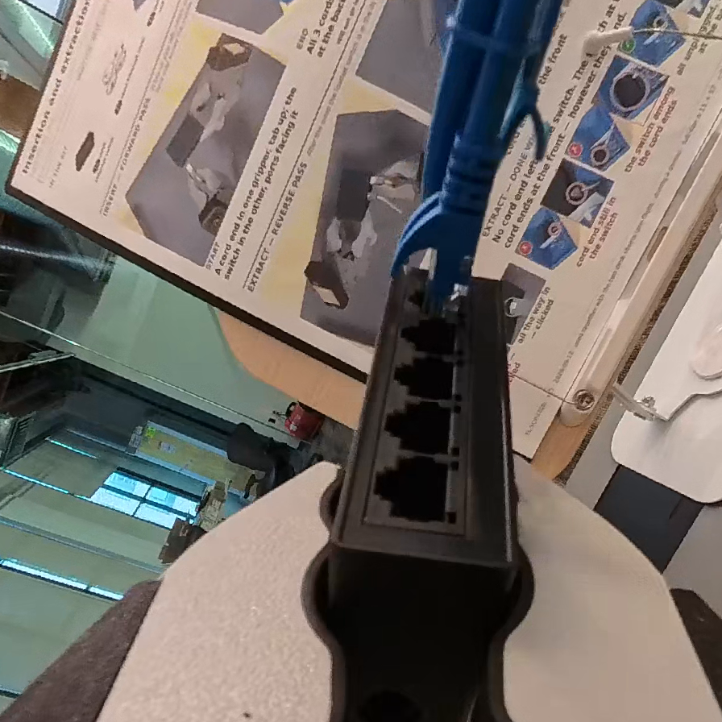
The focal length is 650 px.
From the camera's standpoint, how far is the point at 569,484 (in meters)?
0.586

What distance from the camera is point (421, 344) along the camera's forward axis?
0.408 ft

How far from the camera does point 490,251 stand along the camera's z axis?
39.2 cm

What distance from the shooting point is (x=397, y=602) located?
0.272 ft

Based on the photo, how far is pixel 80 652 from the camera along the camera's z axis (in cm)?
7.8

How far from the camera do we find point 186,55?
1.520 ft

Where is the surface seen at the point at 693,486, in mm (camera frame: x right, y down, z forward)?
(237, 89, 429)

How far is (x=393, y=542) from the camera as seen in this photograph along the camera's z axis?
3.17 inches

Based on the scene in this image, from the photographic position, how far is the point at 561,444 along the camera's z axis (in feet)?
1.224

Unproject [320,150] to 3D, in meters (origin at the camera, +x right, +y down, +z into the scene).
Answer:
(-0.018, -0.113, 0.417)

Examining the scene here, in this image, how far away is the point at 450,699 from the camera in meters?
0.092
